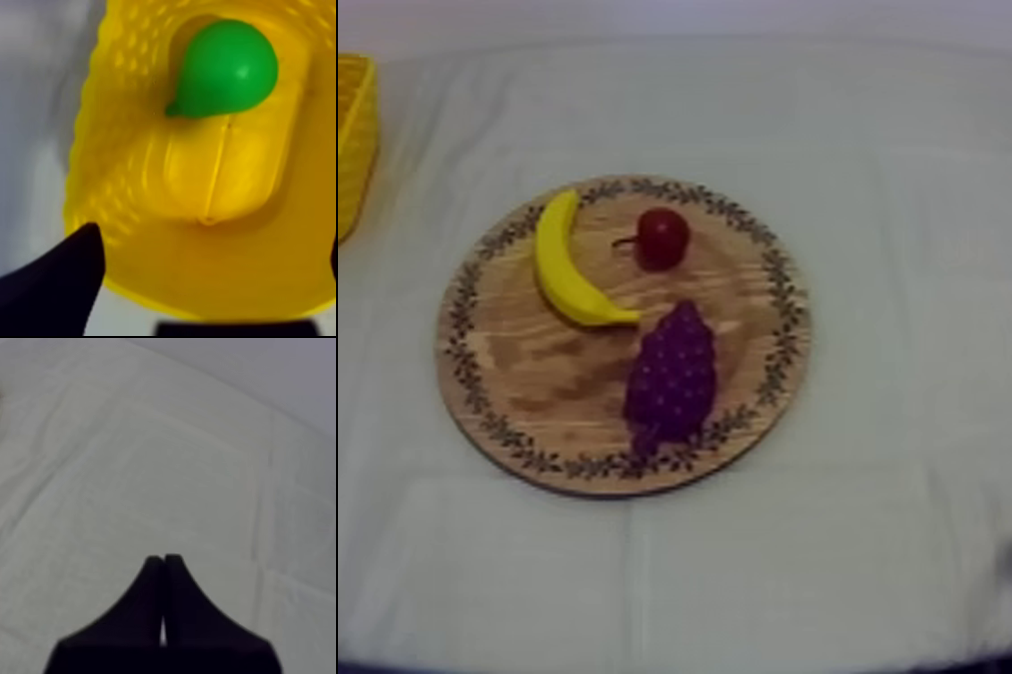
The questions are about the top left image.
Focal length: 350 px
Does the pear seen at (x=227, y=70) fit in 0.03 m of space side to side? no
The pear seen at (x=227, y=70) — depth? approx. 21.0 cm
